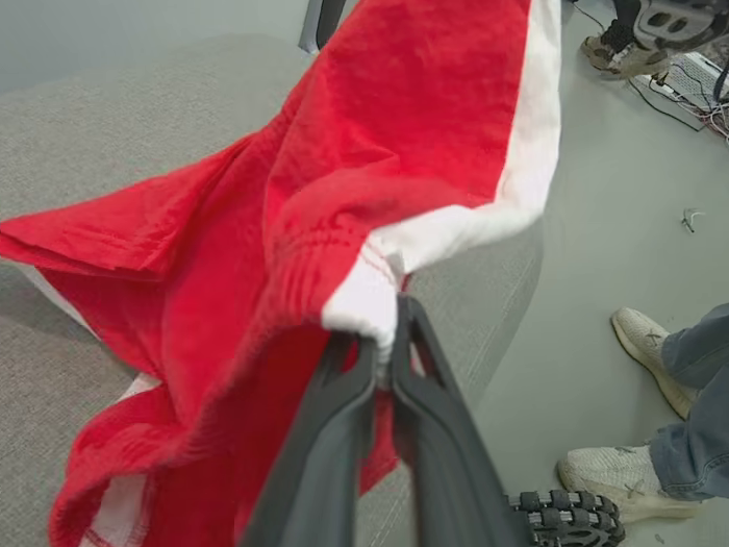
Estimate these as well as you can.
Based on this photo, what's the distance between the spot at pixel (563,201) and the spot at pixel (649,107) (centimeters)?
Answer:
108.7
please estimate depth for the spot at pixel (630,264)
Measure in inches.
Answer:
48.8
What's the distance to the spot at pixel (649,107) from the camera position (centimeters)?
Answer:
204.8
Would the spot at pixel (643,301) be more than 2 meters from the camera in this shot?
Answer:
no
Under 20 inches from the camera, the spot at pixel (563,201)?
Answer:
no
